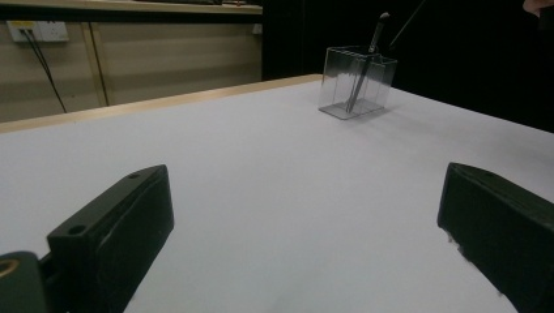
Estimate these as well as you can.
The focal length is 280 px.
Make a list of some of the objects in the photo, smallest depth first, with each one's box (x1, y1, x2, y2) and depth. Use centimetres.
1. black makeup brush: [346, 12, 391, 113]; 39.7 cm
2. clear plastic pen holder: [319, 47, 397, 120]; 42.8 cm
3. white power socket: [7, 21, 69, 42]; 110.3 cm

